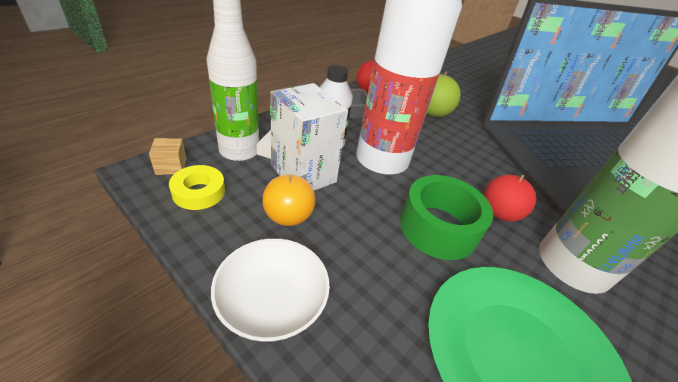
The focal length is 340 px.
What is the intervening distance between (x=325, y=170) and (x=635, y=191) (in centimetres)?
33.1

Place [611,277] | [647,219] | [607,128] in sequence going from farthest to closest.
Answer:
[607,128] → [611,277] → [647,219]

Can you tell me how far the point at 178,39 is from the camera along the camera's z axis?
2316 millimetres

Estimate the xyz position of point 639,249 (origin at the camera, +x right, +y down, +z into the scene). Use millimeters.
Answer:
(308, 60, 349)

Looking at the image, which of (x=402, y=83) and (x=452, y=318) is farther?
(x=402, y=83)

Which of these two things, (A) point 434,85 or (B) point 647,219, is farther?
(A) point 434,85

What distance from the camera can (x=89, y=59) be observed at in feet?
6.391

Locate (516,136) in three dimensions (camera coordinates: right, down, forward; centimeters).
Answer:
(33.3, -10.3, 64.0)

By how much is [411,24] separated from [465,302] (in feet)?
1.018

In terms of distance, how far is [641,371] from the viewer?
0.340 meters

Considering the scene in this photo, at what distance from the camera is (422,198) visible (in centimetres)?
45.7

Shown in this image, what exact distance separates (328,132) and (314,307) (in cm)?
20.5

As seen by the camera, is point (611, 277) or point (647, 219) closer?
point (647, 219)

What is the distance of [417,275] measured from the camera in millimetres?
391

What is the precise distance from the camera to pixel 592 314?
1.254 feet

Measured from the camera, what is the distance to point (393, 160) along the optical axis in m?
0.506

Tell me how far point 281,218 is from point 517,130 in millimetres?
509

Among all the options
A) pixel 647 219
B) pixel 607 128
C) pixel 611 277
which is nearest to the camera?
pixel 647 219

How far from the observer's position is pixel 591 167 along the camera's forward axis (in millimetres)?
592

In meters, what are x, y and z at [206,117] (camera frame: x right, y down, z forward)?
(-0.648, -0.360, 1.664)

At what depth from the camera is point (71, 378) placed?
2.592ft

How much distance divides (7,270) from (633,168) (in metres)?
1.395

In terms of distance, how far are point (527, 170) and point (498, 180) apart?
13.8 cm
